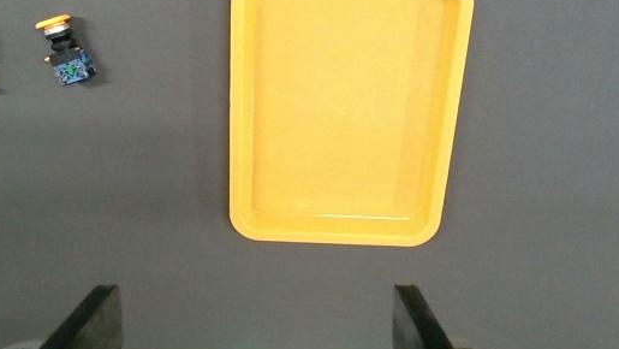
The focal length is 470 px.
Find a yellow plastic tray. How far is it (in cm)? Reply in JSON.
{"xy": [349, 54], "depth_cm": 54.9}
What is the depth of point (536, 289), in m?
0.639
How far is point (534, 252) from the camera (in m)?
0.623
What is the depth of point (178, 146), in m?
0.591
